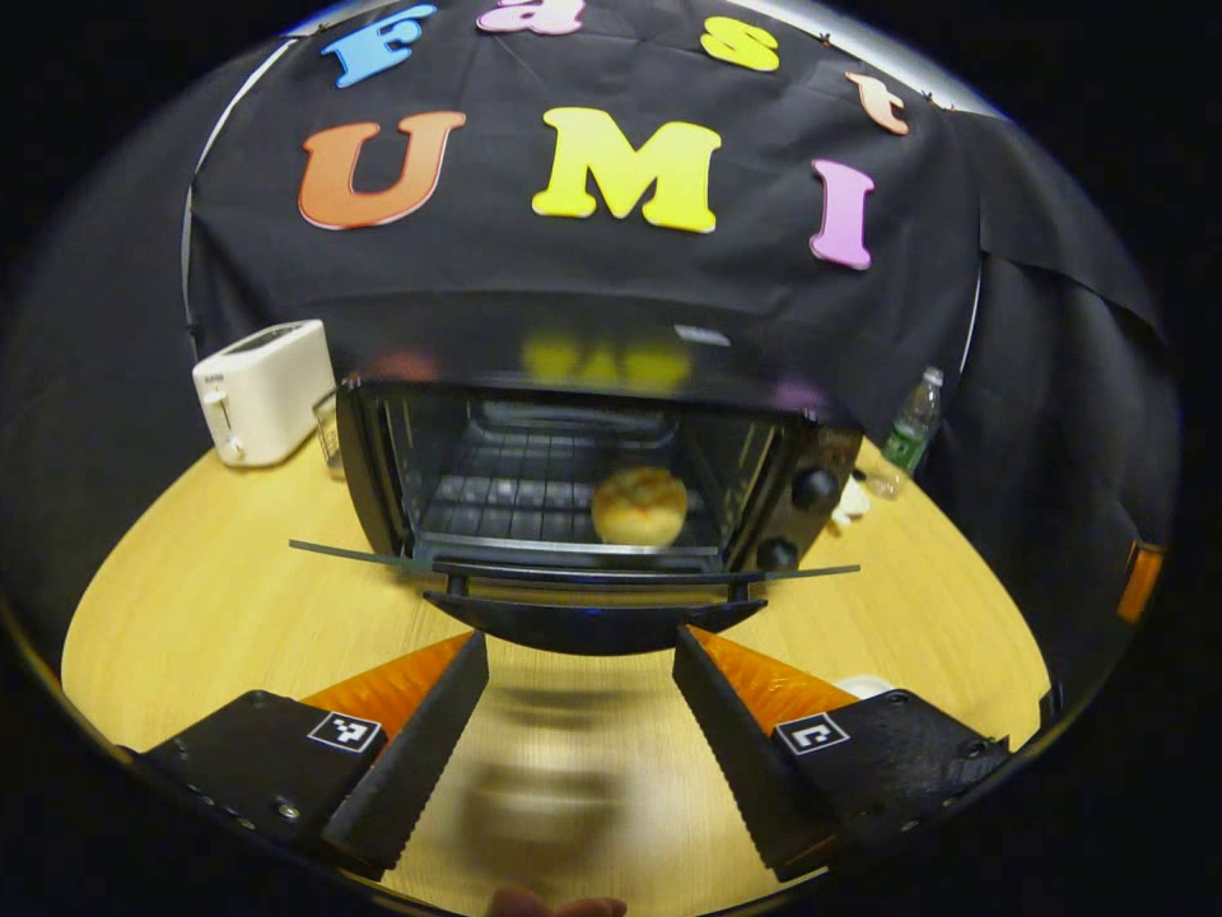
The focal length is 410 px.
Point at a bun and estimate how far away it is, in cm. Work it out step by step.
Position in the image: (637, 504)
Opposite edges: (591, 506), (685, 506)
Apparent span = 685 - 591 = 94 px
Real span: about 6.4 cm
Depth = focal length * real span / apparent span = 410 * 6.4 / 94 = 27.9 cm
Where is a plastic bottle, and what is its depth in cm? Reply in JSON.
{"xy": [919, 412], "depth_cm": 38.7}
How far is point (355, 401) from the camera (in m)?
0.199
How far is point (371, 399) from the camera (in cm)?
20.1
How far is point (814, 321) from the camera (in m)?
0.675
